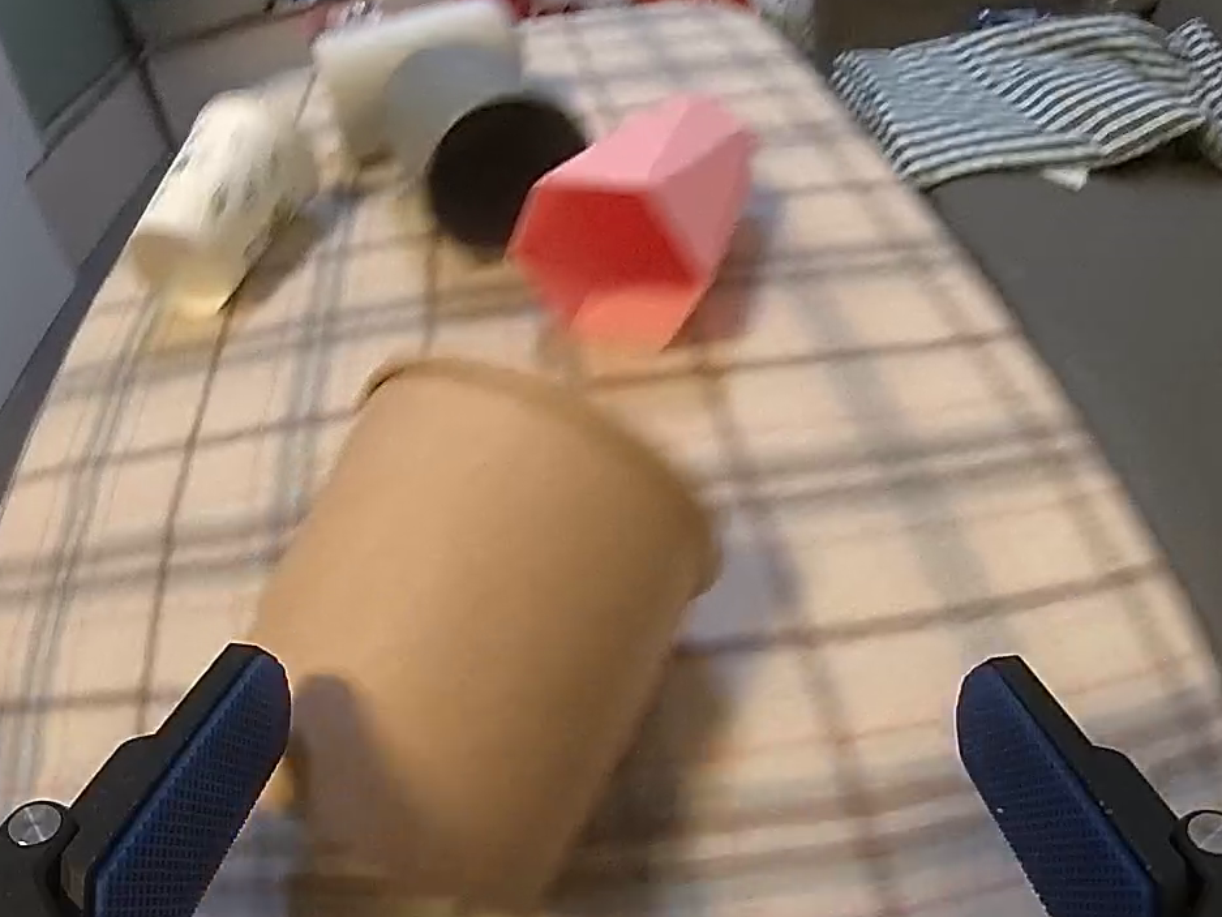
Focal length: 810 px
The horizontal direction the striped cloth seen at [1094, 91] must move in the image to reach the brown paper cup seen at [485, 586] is left.
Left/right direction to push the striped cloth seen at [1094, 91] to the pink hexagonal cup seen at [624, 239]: left.
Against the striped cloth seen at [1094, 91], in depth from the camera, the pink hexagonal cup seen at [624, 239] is closer.
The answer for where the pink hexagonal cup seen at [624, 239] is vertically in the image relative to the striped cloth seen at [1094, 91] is down.
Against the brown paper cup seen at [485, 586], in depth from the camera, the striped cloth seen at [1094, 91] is farther.
